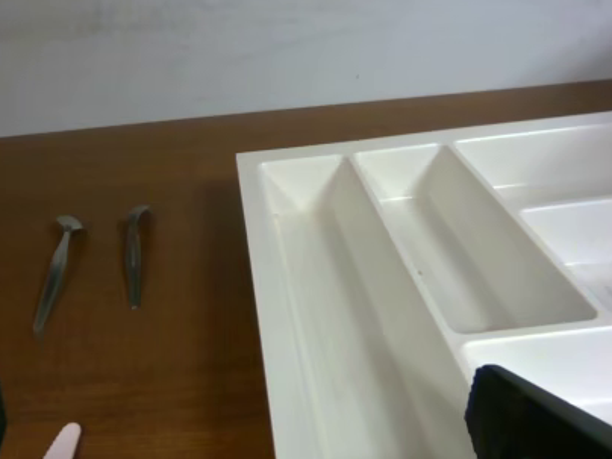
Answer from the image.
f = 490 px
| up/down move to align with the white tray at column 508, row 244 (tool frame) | Down 3.3 inches |
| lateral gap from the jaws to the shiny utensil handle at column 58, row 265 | Left 5.8 inches |
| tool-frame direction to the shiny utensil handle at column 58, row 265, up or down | Down |
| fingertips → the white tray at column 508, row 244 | 11.3 inches |
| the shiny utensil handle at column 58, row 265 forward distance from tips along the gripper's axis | 10.5 inches |
